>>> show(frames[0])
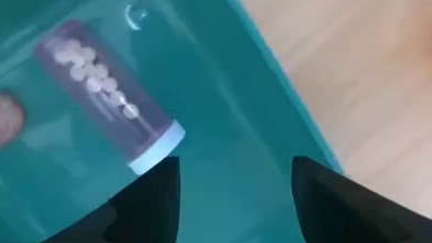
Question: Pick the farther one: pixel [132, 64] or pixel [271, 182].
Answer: Pixel [271, 182].

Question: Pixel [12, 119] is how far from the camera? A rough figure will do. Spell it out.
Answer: Six inches.

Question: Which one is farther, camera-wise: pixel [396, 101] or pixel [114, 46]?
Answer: Pixel [396, 101].

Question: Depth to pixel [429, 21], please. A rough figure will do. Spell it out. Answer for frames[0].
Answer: Seven inches.

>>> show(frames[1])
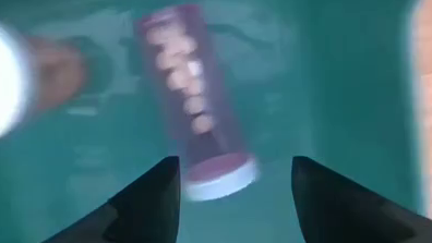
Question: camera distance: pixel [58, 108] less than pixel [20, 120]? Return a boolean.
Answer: False

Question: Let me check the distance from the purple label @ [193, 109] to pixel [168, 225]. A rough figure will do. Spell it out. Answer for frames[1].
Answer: Two inches.

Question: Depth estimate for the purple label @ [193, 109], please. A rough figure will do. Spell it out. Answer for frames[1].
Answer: Five inches.

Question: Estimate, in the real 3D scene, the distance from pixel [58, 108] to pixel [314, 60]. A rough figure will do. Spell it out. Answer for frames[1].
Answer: Four inches.

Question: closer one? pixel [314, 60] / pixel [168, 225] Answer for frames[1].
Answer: Pixel [168, 225].

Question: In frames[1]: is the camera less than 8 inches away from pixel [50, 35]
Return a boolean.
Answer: True

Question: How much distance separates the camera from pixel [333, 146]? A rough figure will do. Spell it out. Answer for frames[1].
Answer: Five inches.

